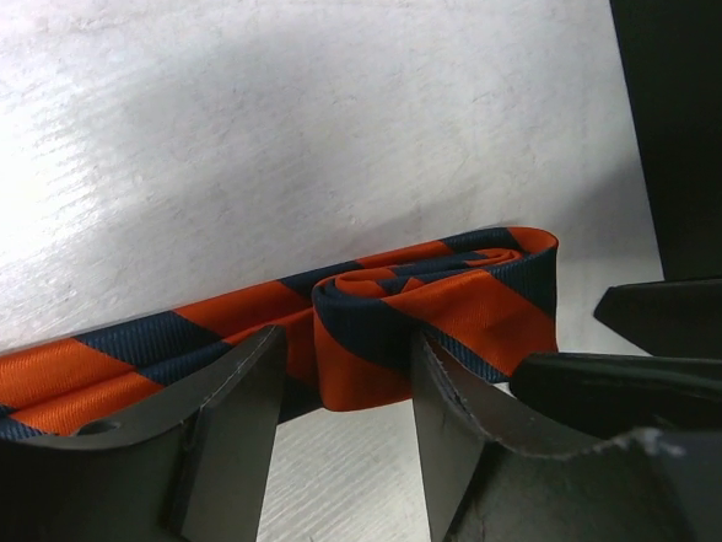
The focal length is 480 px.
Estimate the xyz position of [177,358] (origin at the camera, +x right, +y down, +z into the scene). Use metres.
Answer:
(-0.054, 0.026, 0.140)

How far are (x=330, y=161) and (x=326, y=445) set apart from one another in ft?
0.327

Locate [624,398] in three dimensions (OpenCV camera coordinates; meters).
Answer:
(0.059, 0.029, 0.106)

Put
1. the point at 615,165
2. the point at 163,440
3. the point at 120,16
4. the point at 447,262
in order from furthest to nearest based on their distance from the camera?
1. the point at 615,165
2. the point at 447,262
3. the point at 120,16
4. the point at 163,440

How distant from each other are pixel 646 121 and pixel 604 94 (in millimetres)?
21

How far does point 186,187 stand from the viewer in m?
0.137

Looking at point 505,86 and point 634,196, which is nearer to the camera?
point 505,86

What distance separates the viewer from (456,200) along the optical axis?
172 mm

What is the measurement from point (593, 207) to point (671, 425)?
4.63 inches

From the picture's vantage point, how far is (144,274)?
138 millimetres

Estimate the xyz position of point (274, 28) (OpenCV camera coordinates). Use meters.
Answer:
(-0.024, -0.068, 0.137)

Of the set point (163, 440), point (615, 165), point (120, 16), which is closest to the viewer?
point (163, 440)

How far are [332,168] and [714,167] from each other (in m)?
0.140

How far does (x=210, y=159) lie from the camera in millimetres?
138

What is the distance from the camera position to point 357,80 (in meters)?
0.150

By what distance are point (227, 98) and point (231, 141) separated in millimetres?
12

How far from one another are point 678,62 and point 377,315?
0.142 metres

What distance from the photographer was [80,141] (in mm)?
125

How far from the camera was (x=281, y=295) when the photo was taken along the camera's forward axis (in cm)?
15.3

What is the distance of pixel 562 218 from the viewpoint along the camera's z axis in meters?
0.192

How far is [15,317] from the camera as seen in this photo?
0.128 meters

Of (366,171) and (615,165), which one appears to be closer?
(366,171)

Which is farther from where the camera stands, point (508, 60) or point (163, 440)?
point (508, 60)
